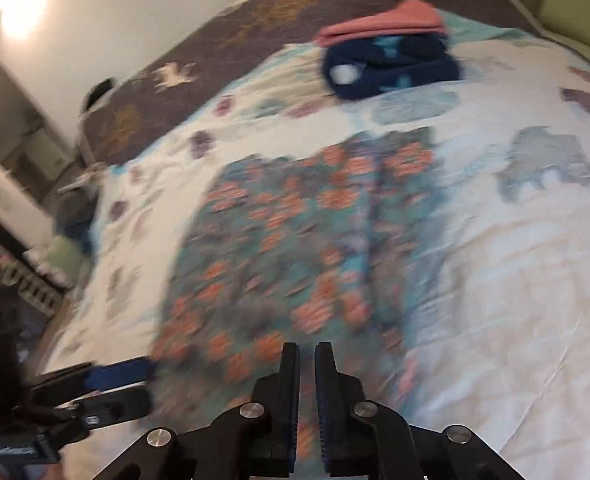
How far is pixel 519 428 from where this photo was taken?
7.6cm

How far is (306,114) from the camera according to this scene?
1.417ft

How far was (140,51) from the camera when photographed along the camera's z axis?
1168 mm

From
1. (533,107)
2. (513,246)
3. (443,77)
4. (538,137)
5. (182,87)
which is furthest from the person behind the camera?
(182,87)

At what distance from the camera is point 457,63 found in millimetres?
343

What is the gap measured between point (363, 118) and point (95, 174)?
1349 millimetres

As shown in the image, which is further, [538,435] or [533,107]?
[533,107]

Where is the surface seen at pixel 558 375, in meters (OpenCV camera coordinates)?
(0.109, 0.052, 0.079)

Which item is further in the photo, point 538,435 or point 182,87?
point 182,87

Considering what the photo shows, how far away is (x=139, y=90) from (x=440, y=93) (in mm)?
1404

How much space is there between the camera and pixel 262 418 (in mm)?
64

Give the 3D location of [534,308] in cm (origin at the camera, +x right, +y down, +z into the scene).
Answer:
(10.9, 2.8, 10.3)

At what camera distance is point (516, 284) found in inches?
4.54

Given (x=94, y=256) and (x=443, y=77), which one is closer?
(x=443, y=77)

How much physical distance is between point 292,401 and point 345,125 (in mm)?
316

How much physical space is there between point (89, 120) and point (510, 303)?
1.79m

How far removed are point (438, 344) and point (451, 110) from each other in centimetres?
23.4

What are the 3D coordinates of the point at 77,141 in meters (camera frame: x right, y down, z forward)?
(-1.191, -0.581, 1.287)

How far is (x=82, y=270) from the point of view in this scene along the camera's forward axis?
113.9 centimetres

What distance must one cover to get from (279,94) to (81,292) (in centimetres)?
101.3

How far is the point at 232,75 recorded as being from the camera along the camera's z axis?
999mm

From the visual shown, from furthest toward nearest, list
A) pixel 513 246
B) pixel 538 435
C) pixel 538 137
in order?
pixel 538 137 > pixel 513 246 > pixel 538 435

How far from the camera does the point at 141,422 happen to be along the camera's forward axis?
0.17m
